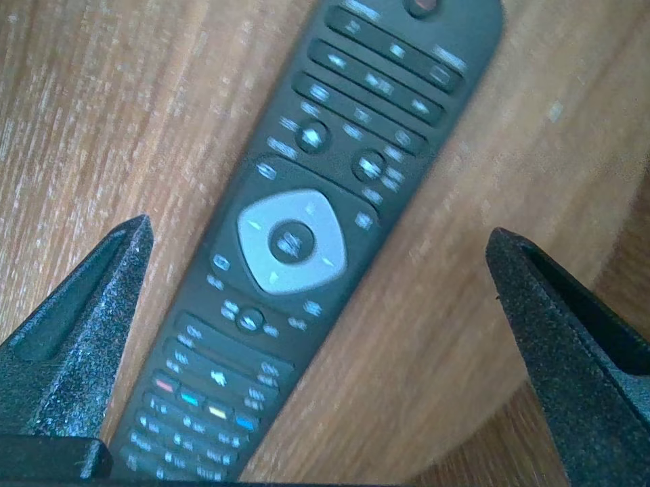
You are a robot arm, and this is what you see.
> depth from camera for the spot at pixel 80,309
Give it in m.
0.083 m
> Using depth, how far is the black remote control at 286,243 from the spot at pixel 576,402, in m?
0.078 m
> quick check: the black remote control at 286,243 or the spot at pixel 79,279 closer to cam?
the spot at pixel 79,279
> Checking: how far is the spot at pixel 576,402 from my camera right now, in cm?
8.5 cm
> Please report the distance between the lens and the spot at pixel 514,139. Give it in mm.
140 mm
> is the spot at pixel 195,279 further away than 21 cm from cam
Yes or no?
no
